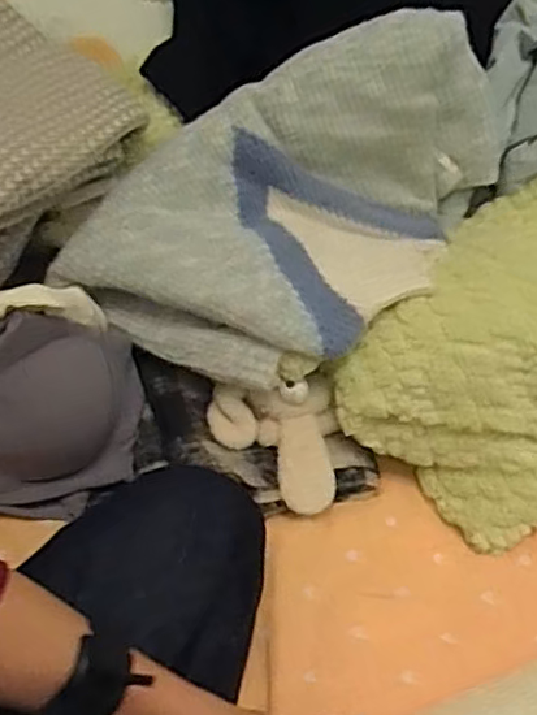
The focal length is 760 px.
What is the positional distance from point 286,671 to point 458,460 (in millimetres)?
235

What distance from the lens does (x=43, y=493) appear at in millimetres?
653

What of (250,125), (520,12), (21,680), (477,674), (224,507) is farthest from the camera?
(520,12)

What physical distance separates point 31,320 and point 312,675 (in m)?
0.360

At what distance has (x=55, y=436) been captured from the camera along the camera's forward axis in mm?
636

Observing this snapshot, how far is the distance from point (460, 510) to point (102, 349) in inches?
13.77

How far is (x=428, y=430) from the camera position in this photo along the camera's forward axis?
66.6 cm

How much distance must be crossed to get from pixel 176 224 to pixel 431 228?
10.79 inches

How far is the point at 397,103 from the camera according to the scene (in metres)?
0.720

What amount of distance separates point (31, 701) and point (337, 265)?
44.3 cm

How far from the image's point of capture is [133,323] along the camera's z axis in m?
0.687

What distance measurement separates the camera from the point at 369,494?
70.0 centimetres

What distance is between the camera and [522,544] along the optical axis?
2.268 feet

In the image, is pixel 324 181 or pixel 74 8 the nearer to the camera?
pixel 324 181

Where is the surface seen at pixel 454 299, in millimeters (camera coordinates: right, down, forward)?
(159, -49, 671)

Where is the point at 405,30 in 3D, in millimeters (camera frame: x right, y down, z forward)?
(120, -291, 702)

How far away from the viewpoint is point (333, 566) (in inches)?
25.75

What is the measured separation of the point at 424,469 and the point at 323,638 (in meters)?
0.184

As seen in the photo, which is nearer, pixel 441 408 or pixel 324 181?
pixel 441 408

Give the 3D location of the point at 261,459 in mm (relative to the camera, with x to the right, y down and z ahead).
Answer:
(-7, 92, 676)

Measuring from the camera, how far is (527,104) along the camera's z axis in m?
0.826

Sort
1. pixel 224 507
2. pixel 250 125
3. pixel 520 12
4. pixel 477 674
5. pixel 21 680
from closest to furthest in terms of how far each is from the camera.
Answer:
pixel 21 680 < pixel 224 507 < pixel 477 674 < pixel 250 125 < pixel 520 12

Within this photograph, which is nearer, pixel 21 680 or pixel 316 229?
pixel 21 680
